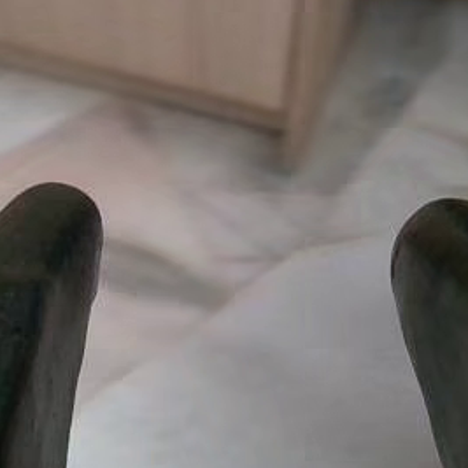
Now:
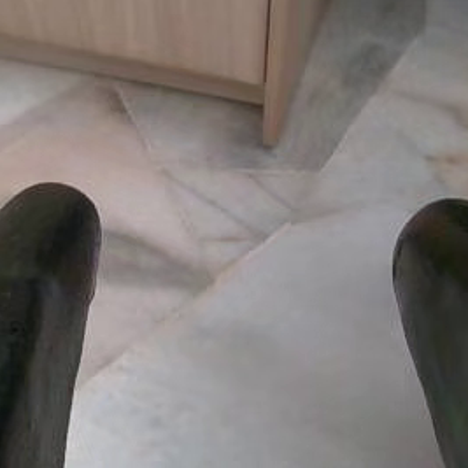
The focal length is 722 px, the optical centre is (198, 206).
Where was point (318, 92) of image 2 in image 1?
[338, 120]
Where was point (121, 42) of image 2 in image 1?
[150, 64]
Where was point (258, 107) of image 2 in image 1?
[280, 133]
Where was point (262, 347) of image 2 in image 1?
[273, 367]
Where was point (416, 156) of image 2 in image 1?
[432, 188]
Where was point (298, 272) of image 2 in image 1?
[312, 295]
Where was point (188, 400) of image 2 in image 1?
[199, 414]
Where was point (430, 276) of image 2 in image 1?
on the gripper
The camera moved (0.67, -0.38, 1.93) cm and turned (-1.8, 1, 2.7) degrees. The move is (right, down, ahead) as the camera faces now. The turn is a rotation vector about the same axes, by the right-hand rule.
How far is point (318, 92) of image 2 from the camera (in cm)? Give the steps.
In image 1: (338, 120)
Lens distortion: small
Without the rotation = (338, 120) rotated by (1.8, -1, -2.7) degrees = (321, 91)
Shift in x = 321 - 318 = 3 px, too small to triangulate
Depth by eye ≈ 84.1 cm
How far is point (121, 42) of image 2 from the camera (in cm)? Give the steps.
In image 1: (150, 64)
Lens distortion: small
Without the rotation = (150, 64) rotated by (1.8, -1, -2.7) degrees = (130, 43)
Shift in x = 130 - 121 = 9 px, too small to triangulate
Depth by eye ≈ 73.8 cm
